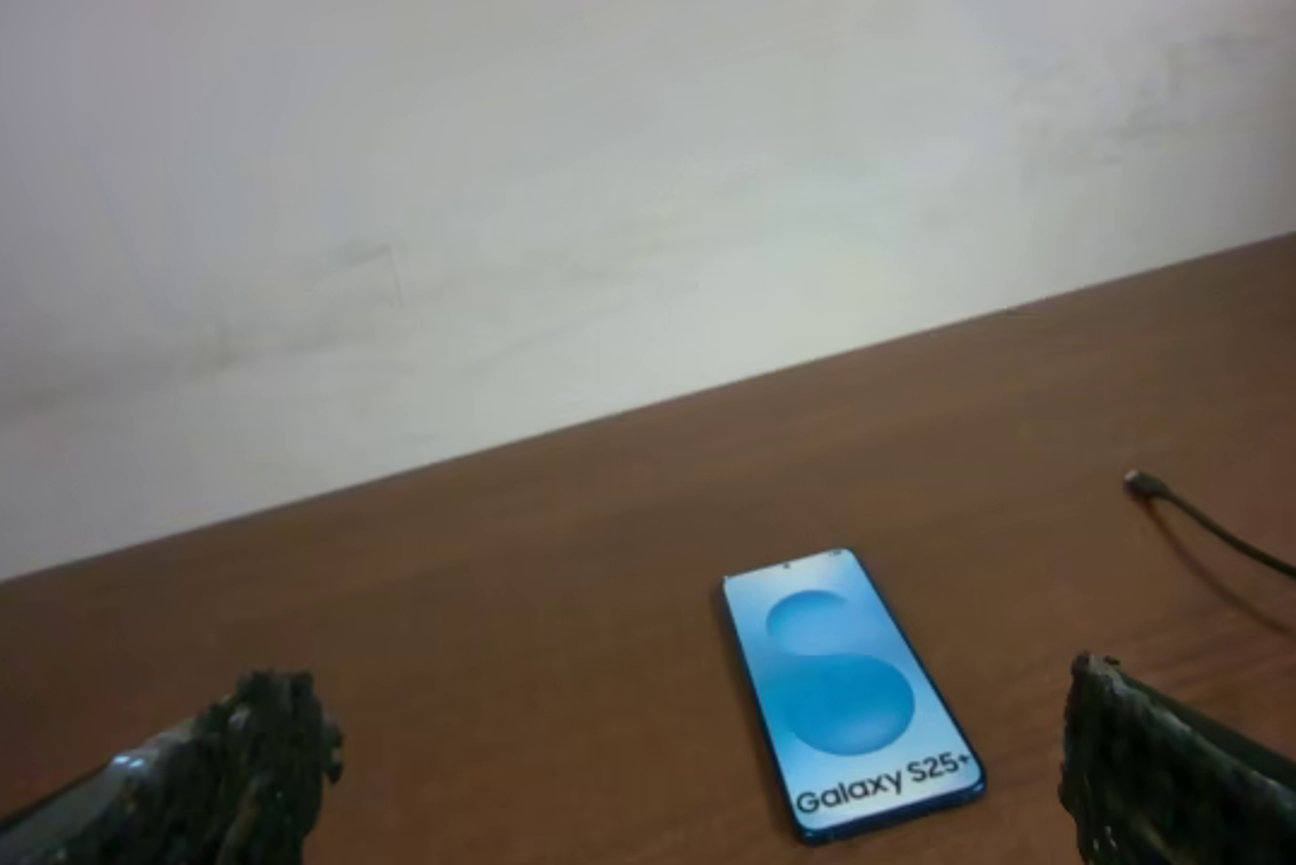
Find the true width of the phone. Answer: 73 mm
